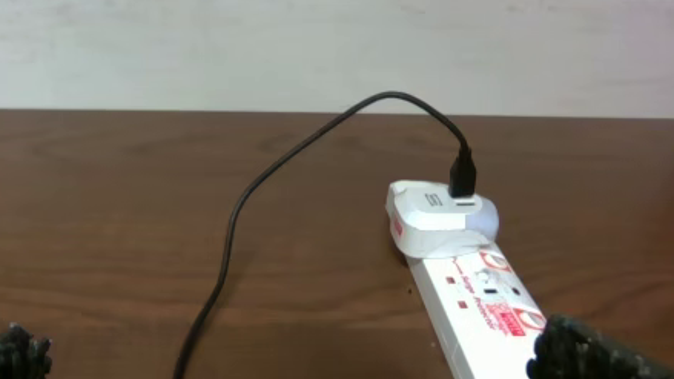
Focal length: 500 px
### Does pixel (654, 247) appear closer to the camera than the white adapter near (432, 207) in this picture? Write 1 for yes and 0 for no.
0

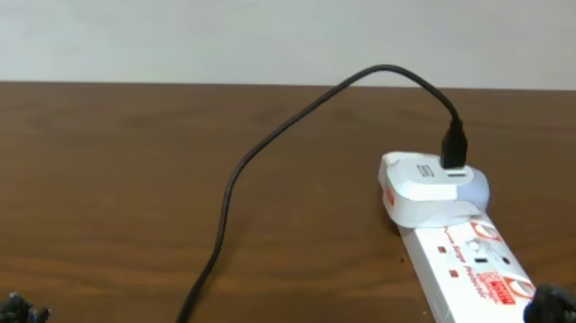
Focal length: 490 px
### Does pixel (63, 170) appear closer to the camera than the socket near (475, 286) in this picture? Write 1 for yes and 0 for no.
0

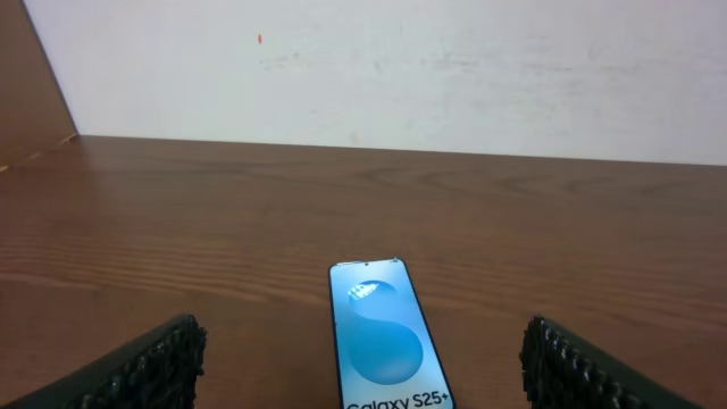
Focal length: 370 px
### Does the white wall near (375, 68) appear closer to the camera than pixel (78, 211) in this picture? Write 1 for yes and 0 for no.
0

